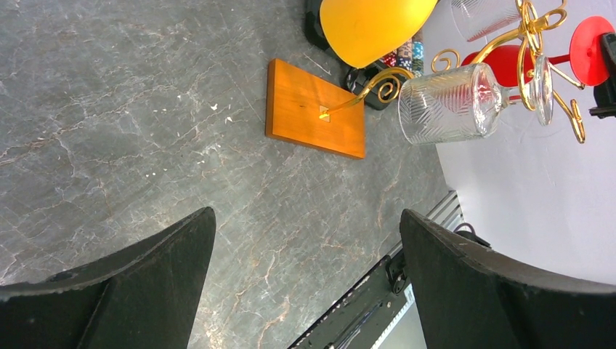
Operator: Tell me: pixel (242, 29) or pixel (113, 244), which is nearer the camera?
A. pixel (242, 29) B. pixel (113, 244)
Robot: B. pixel (113, 244)
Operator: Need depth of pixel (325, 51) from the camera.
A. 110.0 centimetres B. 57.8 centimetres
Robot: B. 57.8 centimetres
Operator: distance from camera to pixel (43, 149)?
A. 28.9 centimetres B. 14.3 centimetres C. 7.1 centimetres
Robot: A. 28.9 centimetres
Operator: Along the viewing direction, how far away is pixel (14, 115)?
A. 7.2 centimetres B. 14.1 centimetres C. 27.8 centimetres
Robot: C. 27.8 centimetres
